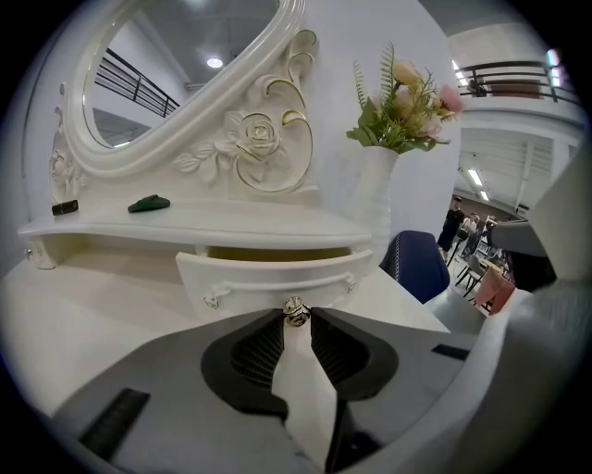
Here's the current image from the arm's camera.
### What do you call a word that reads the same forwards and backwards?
It is called a palindrome.

### How much farther into the scene does the point at (254, 154) lie than the point at (215, 229)? (in centimeters) Leave out the unit.
7.8

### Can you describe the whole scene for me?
A white dressing table with carved roses, gold trim and a mirror stands in a large indoor space, with a gripper reaching toward its partly open drawer. A small dark green item and a small black item lie on its shelf, and a white vase of pink and peach flowers stands to the right. Behind it are a dark blue chair, some people, more chairs and an upper level with a railing.

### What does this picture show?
It shows a gripper's jaws at the ornate knob of a slightly open drawer on a white dressing table, with a mirror above and a vase of flowers beside it.

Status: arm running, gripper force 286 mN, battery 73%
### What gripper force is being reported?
286 mN

